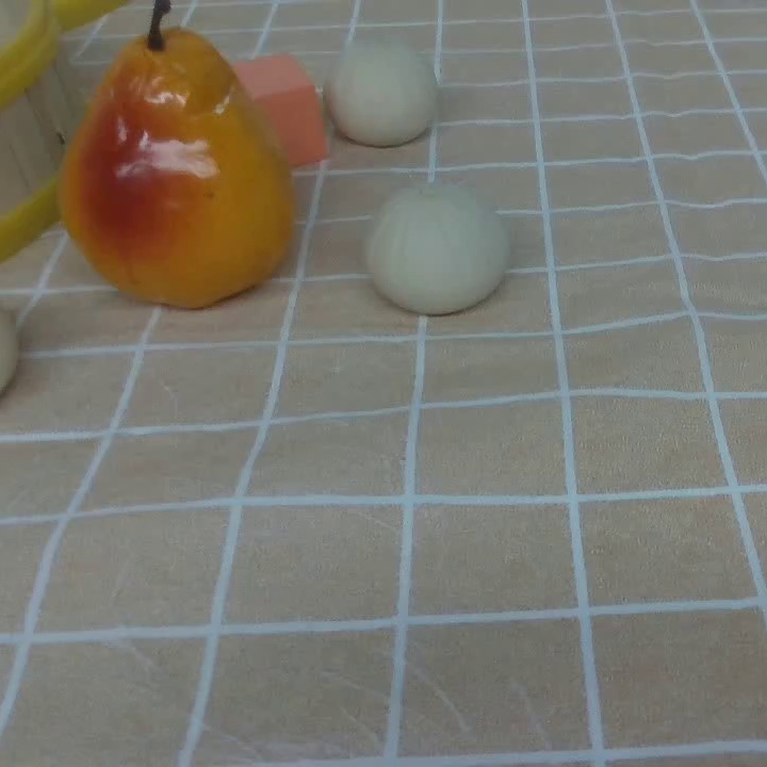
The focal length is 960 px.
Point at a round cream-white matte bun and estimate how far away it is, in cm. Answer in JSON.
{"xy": [436, 249], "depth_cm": 33.5}
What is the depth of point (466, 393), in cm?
32.0
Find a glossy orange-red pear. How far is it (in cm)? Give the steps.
Position in the image: (174, 175)
Endpoints: (91, 263), (251, 99)
Size in pixels = sqrt((251 - 91)^2 + (263 - 99)^2) = 229 px
Actual size: about 8.0 cm
Depth = focal length * actual size / size in pixels = 960 * 8.0 / 229 = 33.5 cm
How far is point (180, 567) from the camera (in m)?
0.269
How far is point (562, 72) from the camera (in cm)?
50.5
